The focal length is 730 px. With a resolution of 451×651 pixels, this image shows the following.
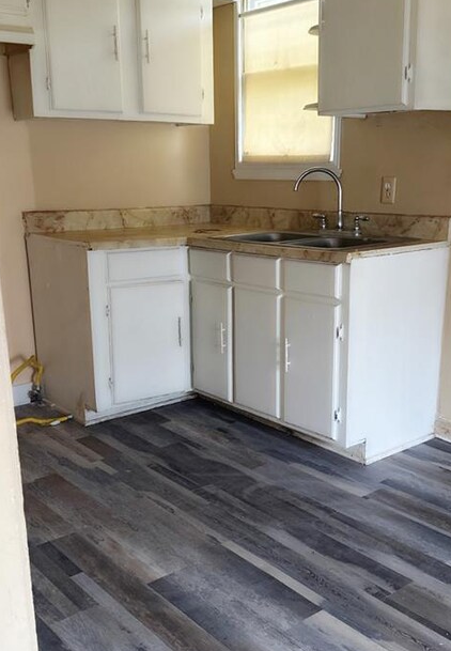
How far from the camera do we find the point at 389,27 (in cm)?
280

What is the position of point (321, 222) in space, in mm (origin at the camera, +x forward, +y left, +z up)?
(3533, -460, 491)

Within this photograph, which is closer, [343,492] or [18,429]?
[343,492]

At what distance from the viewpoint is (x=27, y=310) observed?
3734 mm

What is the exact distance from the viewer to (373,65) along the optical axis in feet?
9.43

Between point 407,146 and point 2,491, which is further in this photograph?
point 407,146

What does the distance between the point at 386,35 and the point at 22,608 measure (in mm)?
2503

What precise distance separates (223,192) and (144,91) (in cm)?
82

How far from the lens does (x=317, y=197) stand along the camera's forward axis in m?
3.66

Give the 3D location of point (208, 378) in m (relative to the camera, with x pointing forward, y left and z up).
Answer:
(3.58, 0.08, -0.26)

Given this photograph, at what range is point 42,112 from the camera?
336cm

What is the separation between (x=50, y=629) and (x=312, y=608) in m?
0.71

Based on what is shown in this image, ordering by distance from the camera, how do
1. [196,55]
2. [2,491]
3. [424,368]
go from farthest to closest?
[196,55], [424,368], [2,491]

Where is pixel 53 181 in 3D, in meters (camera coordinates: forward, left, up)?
(3.73, 0.86, 0.72)

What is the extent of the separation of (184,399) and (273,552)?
5.19ft

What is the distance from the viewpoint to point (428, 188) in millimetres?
3132

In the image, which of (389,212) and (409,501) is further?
(389,212)

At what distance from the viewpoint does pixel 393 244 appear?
299cm

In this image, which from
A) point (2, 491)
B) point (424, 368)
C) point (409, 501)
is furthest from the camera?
point (424, 368)

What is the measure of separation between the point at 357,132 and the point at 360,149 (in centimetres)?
8

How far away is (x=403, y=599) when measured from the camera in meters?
2.02

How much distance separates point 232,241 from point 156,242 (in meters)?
0.36

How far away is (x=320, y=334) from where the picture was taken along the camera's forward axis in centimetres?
289
